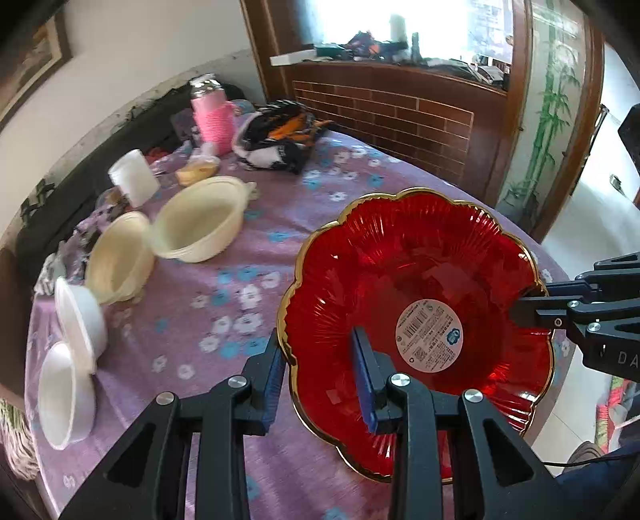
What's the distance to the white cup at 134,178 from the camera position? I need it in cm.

About 37.7 cm

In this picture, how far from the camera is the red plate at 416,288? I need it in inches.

About 5.7 in

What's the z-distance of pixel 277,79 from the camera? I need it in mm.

About 1180 mm

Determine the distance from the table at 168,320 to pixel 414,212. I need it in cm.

About 27.5 cm

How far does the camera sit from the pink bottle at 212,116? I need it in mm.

About 395 mm

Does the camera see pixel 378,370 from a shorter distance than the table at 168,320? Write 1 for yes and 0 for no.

1

